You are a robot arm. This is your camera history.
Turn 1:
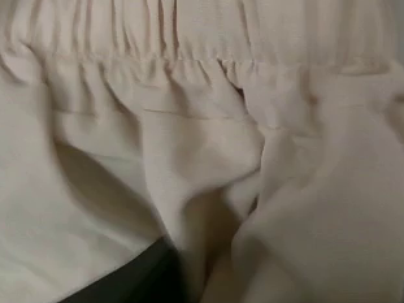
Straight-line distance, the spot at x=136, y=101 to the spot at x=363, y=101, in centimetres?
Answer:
Around 6.1 centimeters.
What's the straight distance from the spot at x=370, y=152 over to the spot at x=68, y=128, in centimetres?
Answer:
Looks like 8.8 centimeters.
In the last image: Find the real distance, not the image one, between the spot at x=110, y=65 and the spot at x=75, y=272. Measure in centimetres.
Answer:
Approximately 6.2 centimeters.
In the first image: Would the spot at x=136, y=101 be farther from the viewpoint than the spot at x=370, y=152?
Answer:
yes
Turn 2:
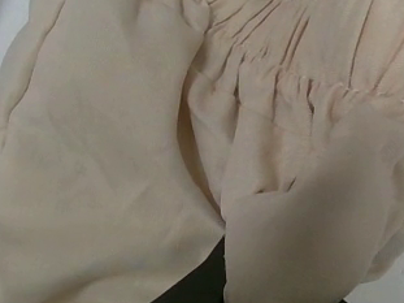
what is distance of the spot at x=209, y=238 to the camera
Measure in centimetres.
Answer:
I'd estimate 14.7 centimeters.
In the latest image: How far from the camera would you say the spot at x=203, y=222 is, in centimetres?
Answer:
14.7 centimeters from the camera.
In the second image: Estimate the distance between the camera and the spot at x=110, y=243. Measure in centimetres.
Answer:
Looks like 15.4 centimeters.
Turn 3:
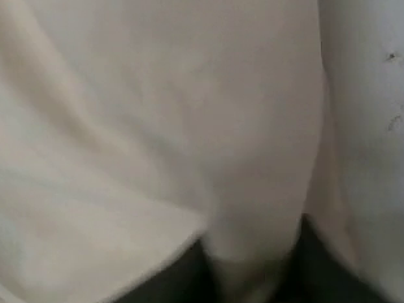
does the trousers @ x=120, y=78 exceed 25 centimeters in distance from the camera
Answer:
no
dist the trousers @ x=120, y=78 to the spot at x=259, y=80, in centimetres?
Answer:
They're about 4.8 centimeters apart.
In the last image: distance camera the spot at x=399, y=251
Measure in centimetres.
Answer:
About 14.3 centimeters.
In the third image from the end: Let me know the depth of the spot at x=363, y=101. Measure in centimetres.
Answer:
That's 10.4 centimeters.
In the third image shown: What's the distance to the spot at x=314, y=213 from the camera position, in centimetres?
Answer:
Around 14.7 centimeters.
